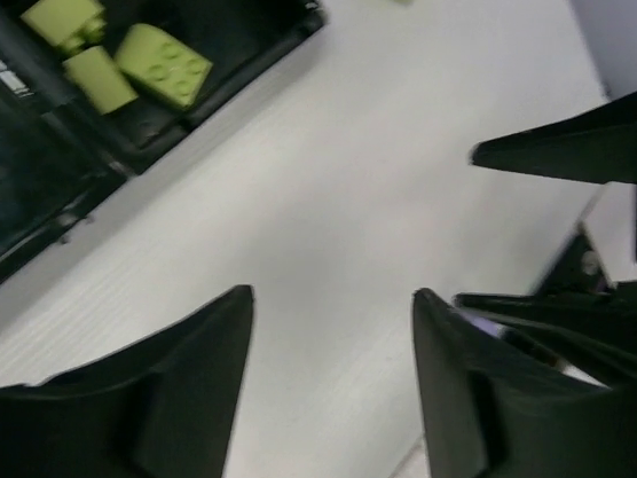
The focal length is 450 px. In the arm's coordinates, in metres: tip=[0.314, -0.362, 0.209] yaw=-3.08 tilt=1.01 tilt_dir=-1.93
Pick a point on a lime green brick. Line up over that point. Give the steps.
Lime green brick: pixel (92, 69)
Going straight down, the gripper lands at: (191, 269)
Offset right in the picture: about -0.062 m
Offset up in the picture: about 0.109 m
Picture right, in the arm's axes = (cos(yaw), sin(yaw)) = (cos(-3.08), sin(-3.08)) = (-0.998, -0.062)
Picture up, in the arm's axes = (-sin(yaw), cos(yaw)) = (0.062, -0.998)
Move = offset right * picture right + offset up * picture up = -0.062 * (-0.998, -0.062) + 0.109 * (0.062, -0.998) = (0.069, -0.105) m
Goal = tip + move = (0.314, -0.362) + (0.069, -0.105) = (0.383, -0.467) m
Length of the move = sqrt(0.069^2 + (-0.105)^2) = 0.126 m
Lined up already (within 0.02 m)? 0.126 >= 0.02, so no
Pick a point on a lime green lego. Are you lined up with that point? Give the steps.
Lime green lego: pixel (160, 63)
Going straight down, the gripper lands at: (191, 269)
Offset right in the picture: about -0.026 m
Offset up in the picture: about 0.123 m
Picture right, in the arm's axes = (cos(yaw), sin(yaw)) = (cos(-3.08), sin(-3.08)) = (-0.998, -0.062)
Picture up, in the arm's axes = (-sin(yaw), cos(yaw)) = (0.062, -0.998)
Move = offset right * picture right + offset up * picture up = -0.026 * (-0.998, -0.062) + 0.123 * (0.062, -0.998) = (0.034, -0.121) m
Goal = tip + move = (0.314, -0.362) + (0.034, -0.121) = (0.348, -0.483) m
Length of the move = sqrt(0.034^2 + (-0.121)^2) = 0.126 m
Lined up (within 0.02 m)? 0.126 >= 0.02, so no
